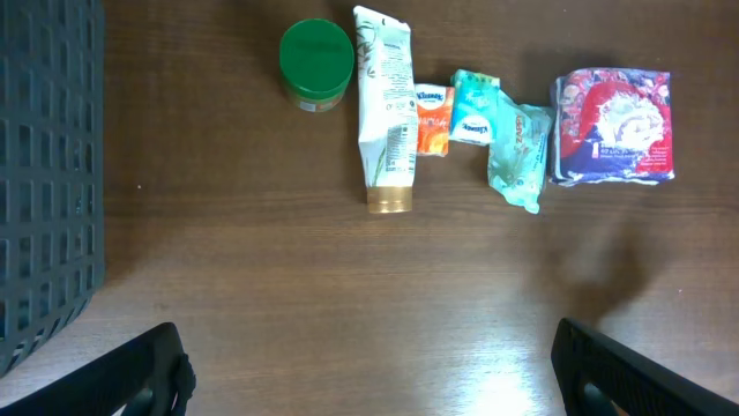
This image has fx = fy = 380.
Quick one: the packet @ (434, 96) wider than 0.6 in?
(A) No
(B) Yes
(B) Yes
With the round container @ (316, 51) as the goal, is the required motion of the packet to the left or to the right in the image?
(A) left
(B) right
(A) left
